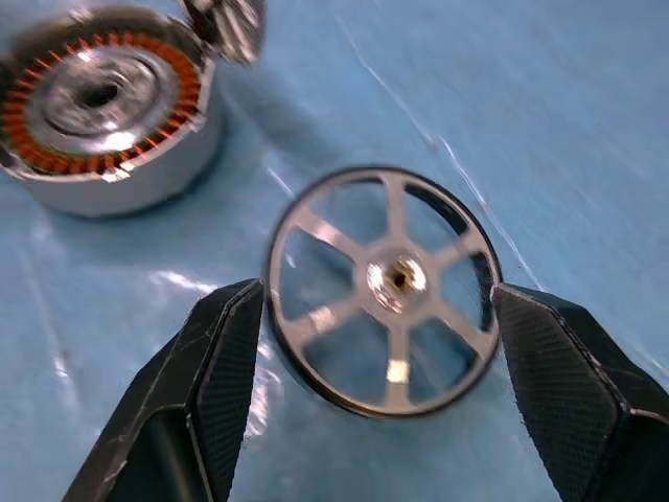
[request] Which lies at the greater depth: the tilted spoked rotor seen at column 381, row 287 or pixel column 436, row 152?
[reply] pixel column 436, row 152
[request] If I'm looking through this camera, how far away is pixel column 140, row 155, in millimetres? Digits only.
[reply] 147
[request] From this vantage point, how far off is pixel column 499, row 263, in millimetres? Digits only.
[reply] 154
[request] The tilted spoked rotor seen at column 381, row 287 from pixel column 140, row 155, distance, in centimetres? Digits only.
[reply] 10
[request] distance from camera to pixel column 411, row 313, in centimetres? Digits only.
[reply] 14
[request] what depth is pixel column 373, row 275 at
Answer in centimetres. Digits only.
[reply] 14
